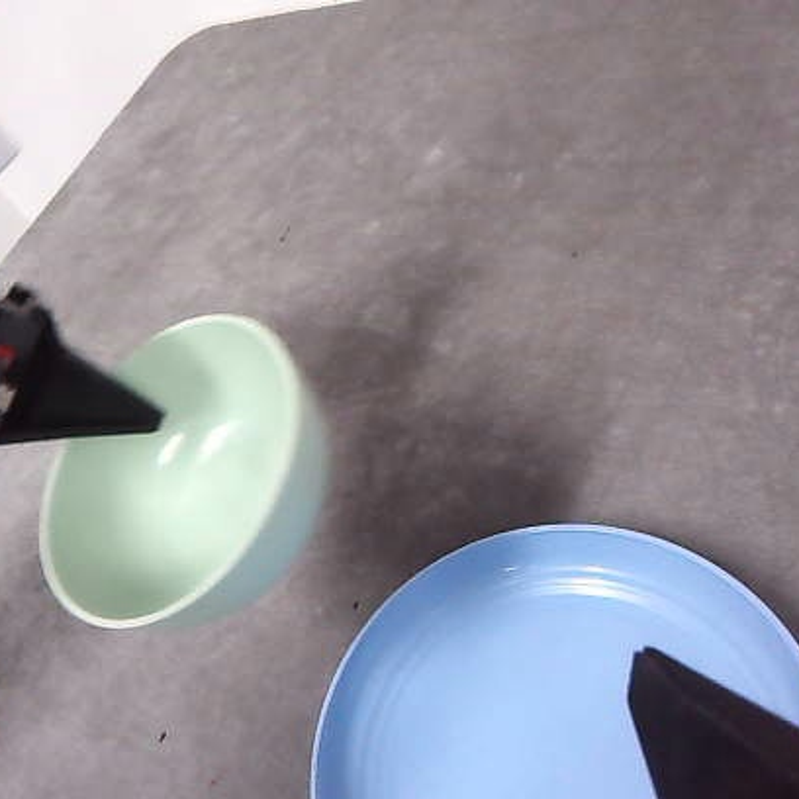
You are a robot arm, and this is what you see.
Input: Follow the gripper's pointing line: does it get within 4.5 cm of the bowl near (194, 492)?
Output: No.
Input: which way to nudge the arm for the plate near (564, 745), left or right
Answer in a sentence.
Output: The side of the gripper that the plate near (564, 745) is on is the right.
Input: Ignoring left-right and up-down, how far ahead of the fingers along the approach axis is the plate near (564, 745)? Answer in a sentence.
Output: Looking down the gripper's axis, the fingertips are behind the plate near (564, 745) by 18.7 cm.
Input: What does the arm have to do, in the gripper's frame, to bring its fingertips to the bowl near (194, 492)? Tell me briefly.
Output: It's 5.3 cm left, 9.1 cm down and 28.3 cm forward.
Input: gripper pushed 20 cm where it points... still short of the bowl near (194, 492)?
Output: Yes.
